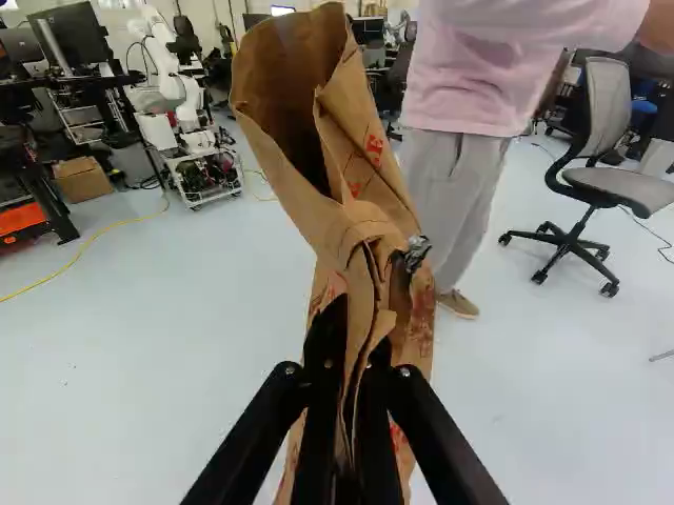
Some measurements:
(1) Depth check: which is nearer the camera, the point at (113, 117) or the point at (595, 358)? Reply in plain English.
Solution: From the camera's viewpoint, the closer of the point at (113, 117) and the point at (595, 358) is the point at (595, 358).
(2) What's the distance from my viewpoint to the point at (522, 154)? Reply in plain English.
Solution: The depth of the point at (522, 154) is 3.5 m.
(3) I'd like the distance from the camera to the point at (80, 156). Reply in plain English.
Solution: In this image, the depth of the point at (80, 156) is roughly 2.4 m.
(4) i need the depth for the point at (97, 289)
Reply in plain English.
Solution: Measured from the camera, the point at (97, 289) is 1.3 m away.
